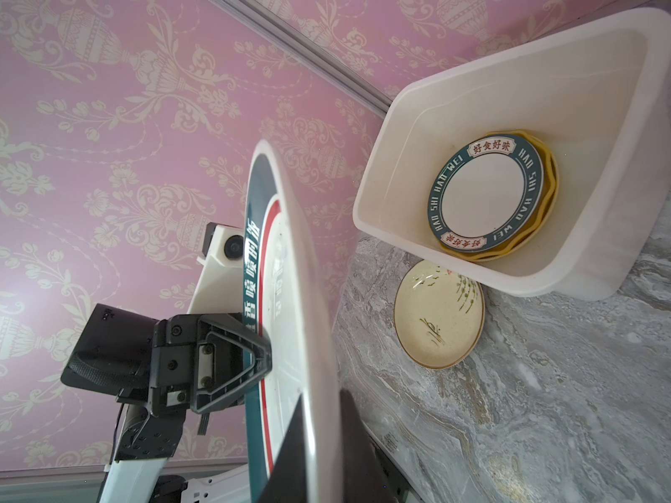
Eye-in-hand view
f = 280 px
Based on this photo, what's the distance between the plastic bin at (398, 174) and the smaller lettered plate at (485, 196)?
~14.4 centimetres
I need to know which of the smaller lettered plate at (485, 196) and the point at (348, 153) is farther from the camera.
The point at (348, 153)
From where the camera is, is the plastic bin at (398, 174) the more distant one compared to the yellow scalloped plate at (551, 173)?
Yep
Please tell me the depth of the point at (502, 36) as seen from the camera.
~52.4 centimetres
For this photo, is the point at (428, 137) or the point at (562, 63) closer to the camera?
The point at (562, 63)
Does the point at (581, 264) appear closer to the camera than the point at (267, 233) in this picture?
Nope
